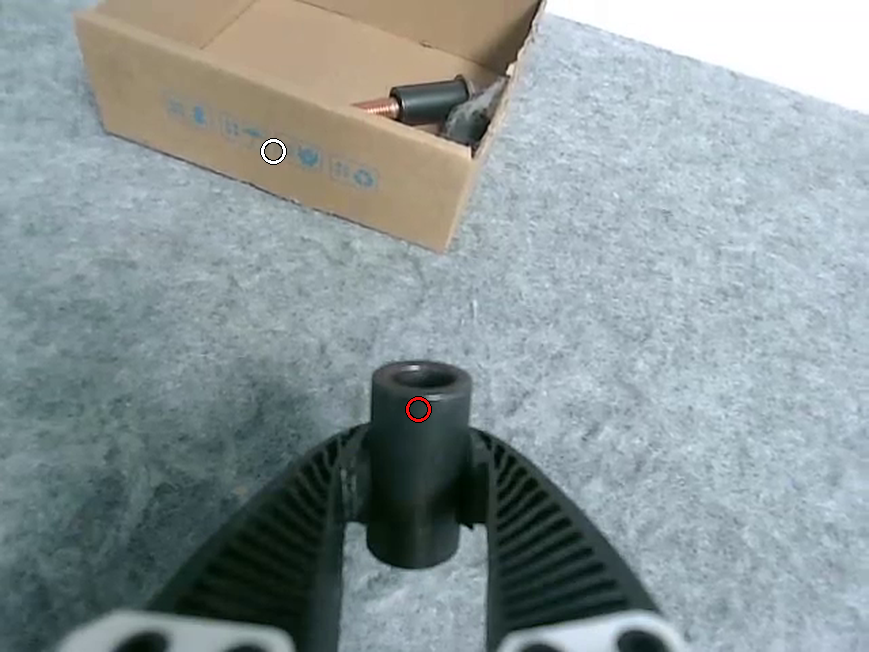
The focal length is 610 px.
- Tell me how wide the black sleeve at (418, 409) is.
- 1.8cm
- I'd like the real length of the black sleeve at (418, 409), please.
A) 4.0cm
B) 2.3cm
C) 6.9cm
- A) 4.0cm
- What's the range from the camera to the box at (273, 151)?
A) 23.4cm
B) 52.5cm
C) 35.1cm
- A) 23.4cm
